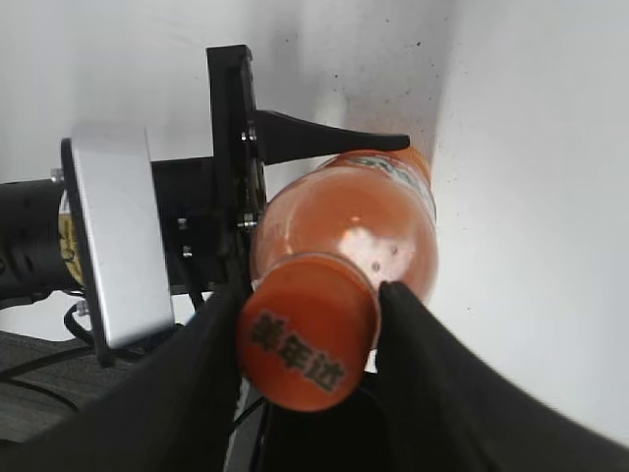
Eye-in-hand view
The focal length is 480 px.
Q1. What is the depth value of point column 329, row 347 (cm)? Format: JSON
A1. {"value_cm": 10.3}

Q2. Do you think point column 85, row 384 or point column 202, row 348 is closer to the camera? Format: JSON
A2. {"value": "point column 202, row 348"}

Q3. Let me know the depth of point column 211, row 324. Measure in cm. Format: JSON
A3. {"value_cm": 9.5}

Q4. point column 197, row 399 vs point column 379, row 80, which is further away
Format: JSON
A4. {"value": "point column 379, row 80"}

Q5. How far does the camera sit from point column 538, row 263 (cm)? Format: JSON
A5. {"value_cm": 30.9}

